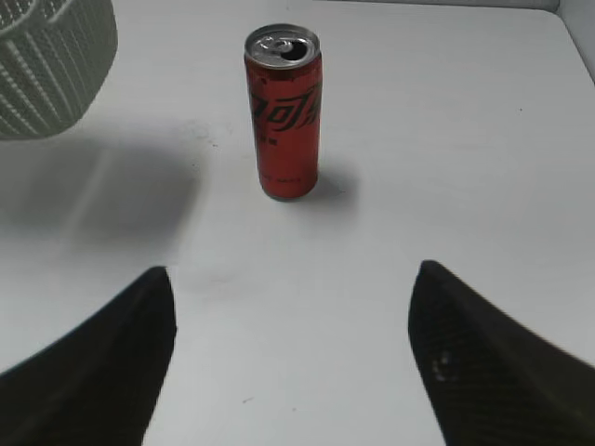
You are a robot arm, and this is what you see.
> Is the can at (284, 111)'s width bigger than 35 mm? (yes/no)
Yes.
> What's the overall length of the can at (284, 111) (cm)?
14.4
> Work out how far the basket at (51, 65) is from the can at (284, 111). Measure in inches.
5.8
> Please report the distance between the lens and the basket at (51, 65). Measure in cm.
27.6
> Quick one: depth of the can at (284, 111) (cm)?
32.5
